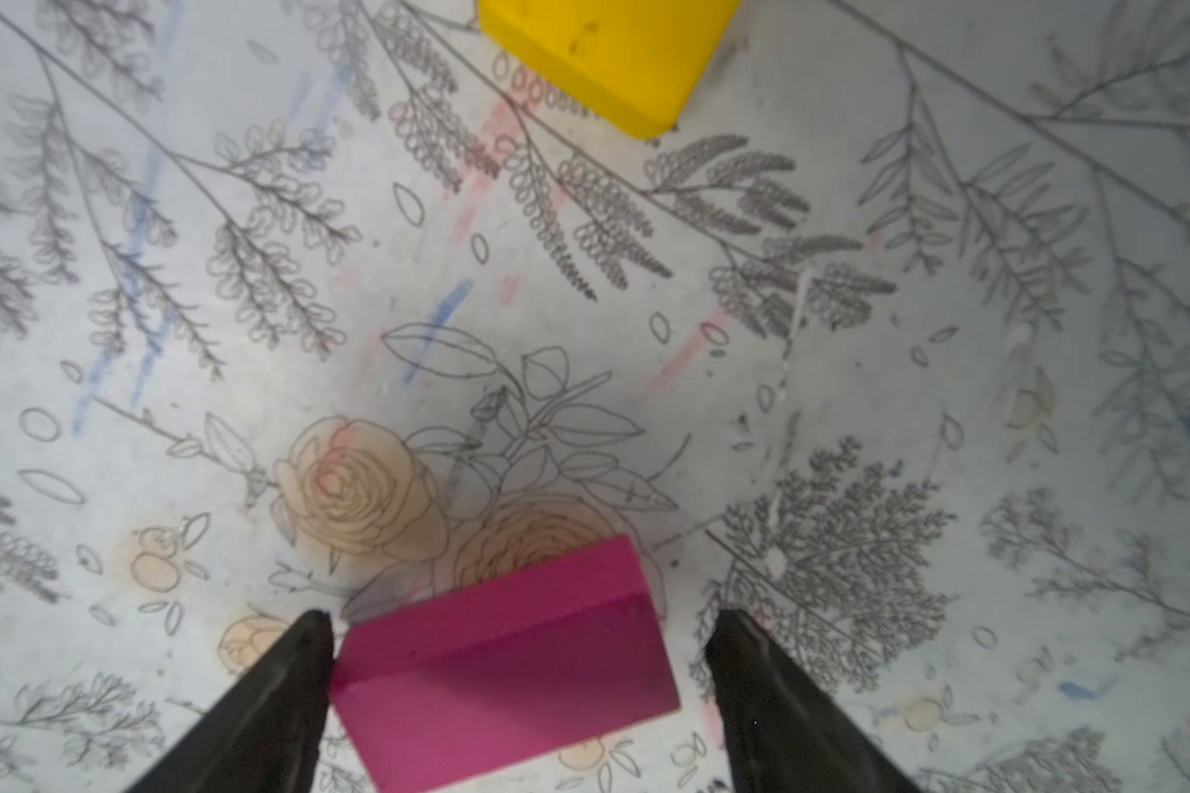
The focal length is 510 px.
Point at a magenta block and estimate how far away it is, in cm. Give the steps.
Location: (523, 665)
Opposite edges: (344, 723), (657, 620)
Size in the image = √((657 - 344)² + (723 - 620)²) = 330 px
Physical size ≈ 6.0 cm
Distance = focal length · physical size / size in the image = 510 · 6.0 / 330 = 9.3 cm
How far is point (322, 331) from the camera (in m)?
0.09
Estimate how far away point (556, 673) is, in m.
0.09
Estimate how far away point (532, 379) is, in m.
0.09
